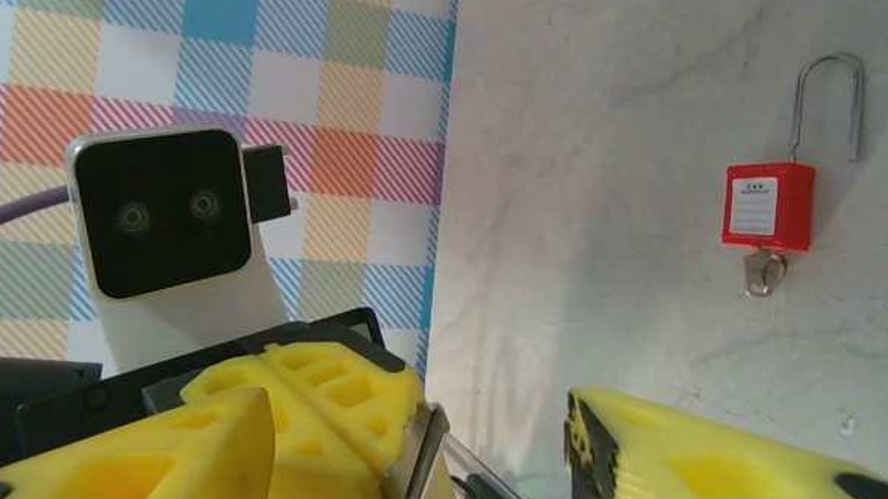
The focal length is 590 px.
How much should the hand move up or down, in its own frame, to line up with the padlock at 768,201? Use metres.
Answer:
The gripper's vertical error to the padlock at 768,201, expressed in its own frame, is 0.066 metres down.
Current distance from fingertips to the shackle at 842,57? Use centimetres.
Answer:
The separation between the fingertips and the shackle at 842,57 measures 31.8 centimetres.
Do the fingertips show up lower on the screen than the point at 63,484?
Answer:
No.
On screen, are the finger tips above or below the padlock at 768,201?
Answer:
In the 2D image, the finger tips are below the padlock at 768,201.
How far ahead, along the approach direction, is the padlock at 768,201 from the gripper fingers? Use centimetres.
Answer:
Projected onto the approach axis, the distance from the fingertips to the padlock at 768,201 comes to 20.7 centimetres.
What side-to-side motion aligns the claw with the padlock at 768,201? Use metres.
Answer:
The horizontal offset in the image from the tool tip to the padlock at 768,201 is 0.187 metres to the right.
